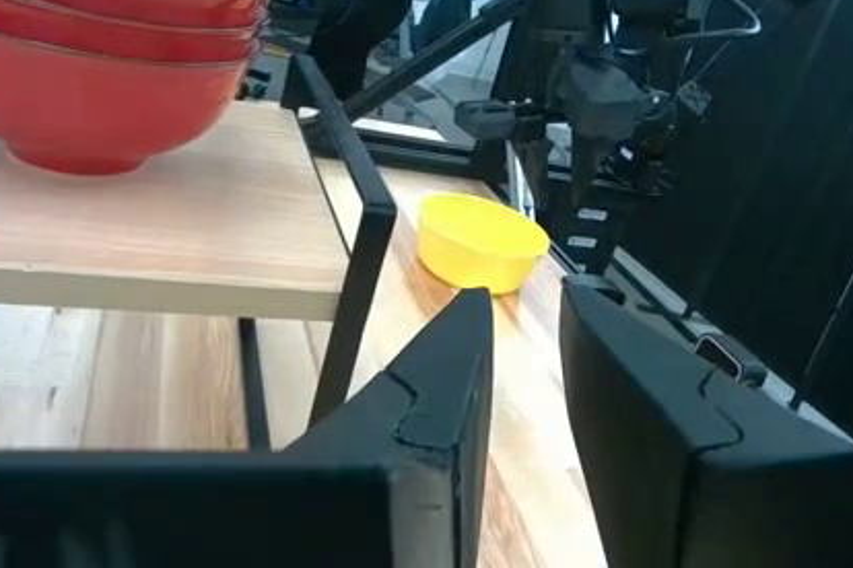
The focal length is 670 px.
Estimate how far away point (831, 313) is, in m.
2.171
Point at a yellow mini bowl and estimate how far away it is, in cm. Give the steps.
Location: (476, 221)
Opposite edges: (418, 233), (540, 254)
Apparent size = sqrt((540 - 418)**2 + (254 - 233)**2) = 124 px
Real size ~ 10.8 cm
Distance from the camera = focal length * real size / apparent size = 670 * 10.8 / 124 = 58.4 cm
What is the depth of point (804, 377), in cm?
223.9
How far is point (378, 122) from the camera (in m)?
0.881
